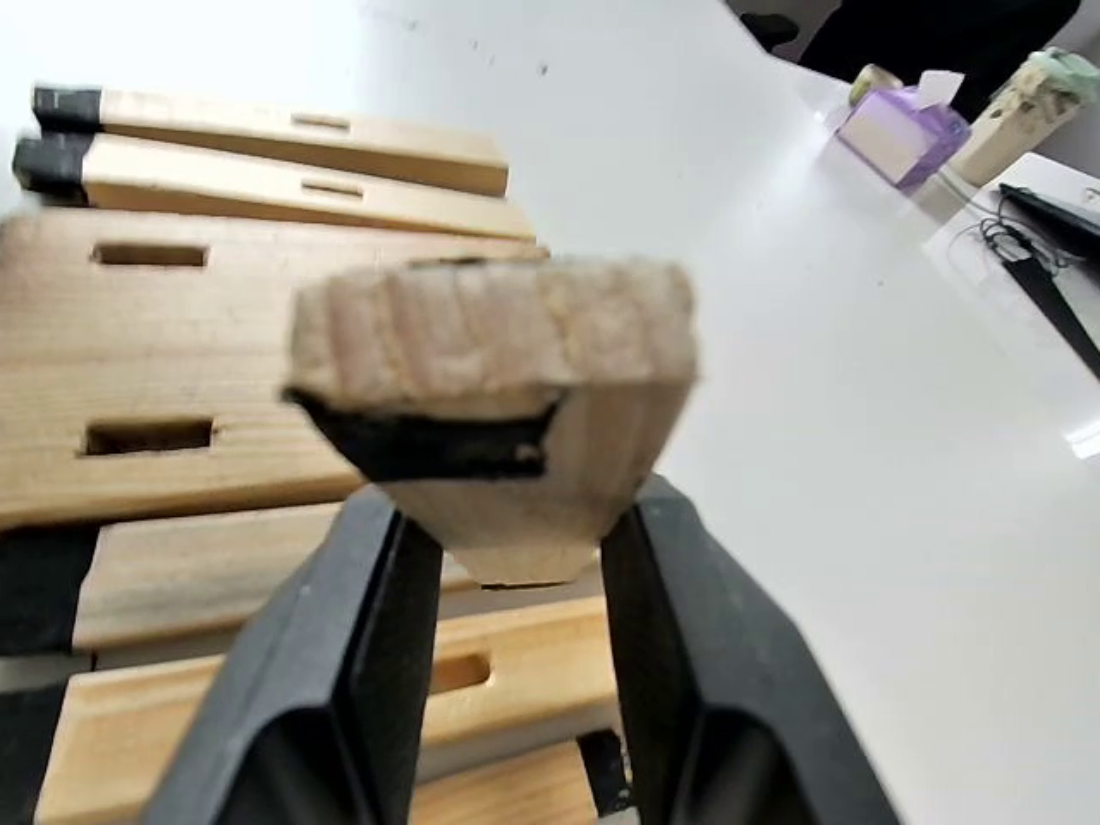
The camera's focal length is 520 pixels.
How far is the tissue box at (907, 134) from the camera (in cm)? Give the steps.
Physical span: about 11.6 cm
Edges: (864, 97), (942, 164)
Span in pixels = sqrt((942 - 864)^2 + (164 - 97)^2) = 103 px
Depth = focal length * physical span / span in pixels = 520 * 11.6 / 103 = 58.6 cm
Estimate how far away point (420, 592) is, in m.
0.075
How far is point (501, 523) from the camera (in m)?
0.071
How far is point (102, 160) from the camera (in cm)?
22.4
